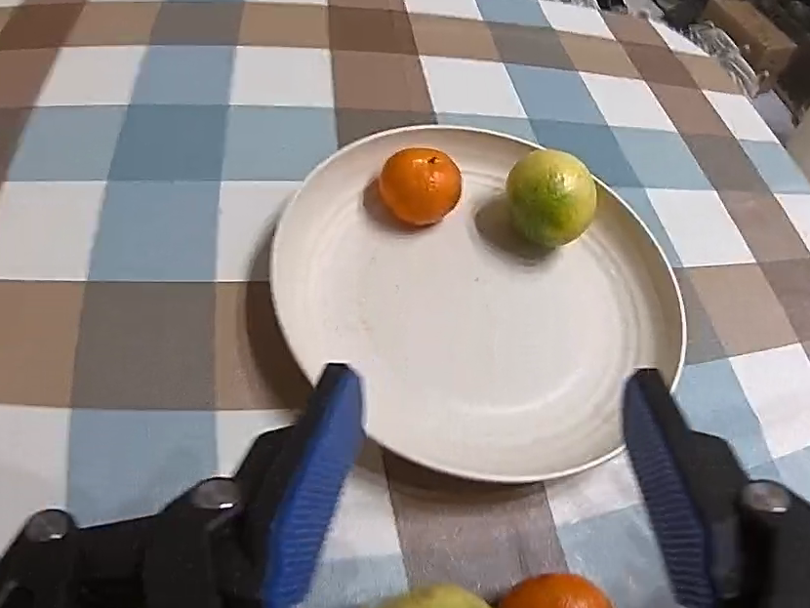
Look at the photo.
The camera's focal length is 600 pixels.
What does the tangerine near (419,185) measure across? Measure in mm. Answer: 49 mm.
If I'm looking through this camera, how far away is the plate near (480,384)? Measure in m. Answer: 0.301 m.
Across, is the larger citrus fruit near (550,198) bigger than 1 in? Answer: Yep.
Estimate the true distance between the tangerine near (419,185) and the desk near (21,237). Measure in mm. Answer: 240 mm.
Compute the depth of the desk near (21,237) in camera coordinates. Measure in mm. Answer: 267 mm.
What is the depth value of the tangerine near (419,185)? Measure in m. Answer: 0.335 m.
